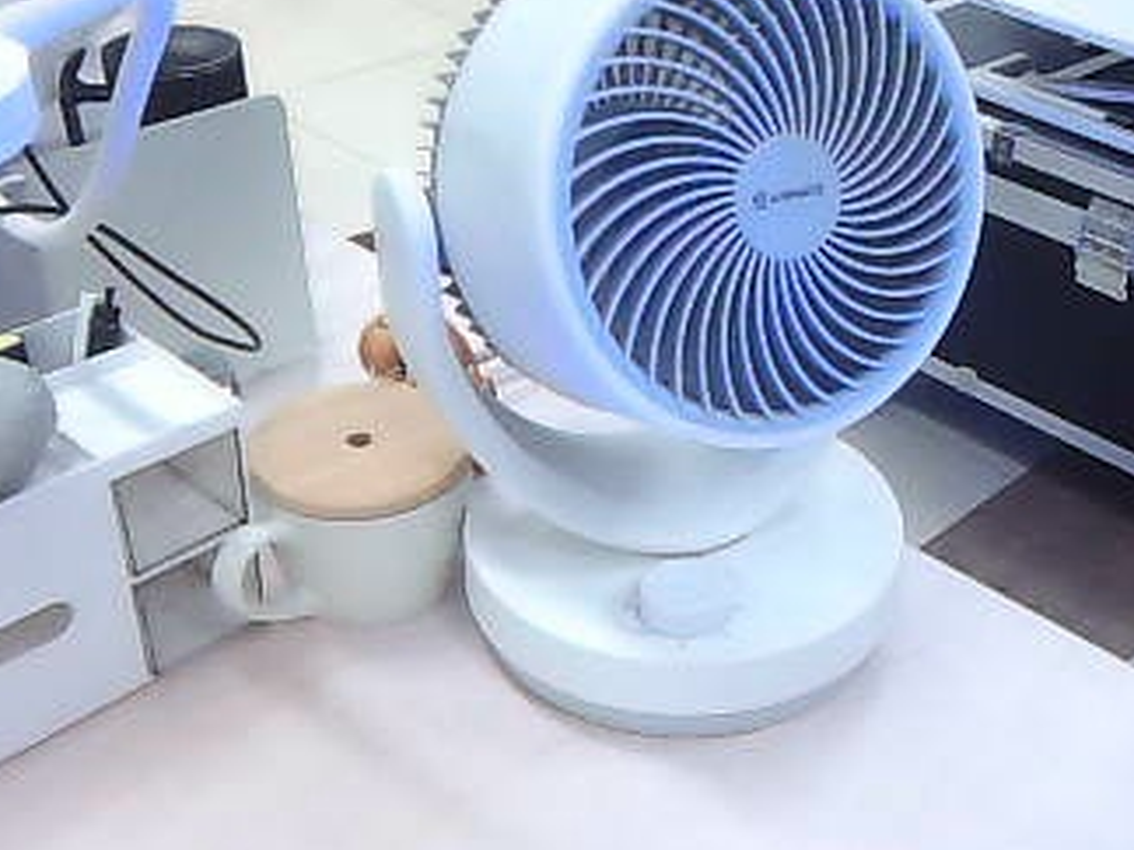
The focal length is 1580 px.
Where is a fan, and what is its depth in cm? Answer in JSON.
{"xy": [708, 201], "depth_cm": 58.1}
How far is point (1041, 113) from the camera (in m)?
1.984
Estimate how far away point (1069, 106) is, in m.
1.976
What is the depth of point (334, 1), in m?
3.653
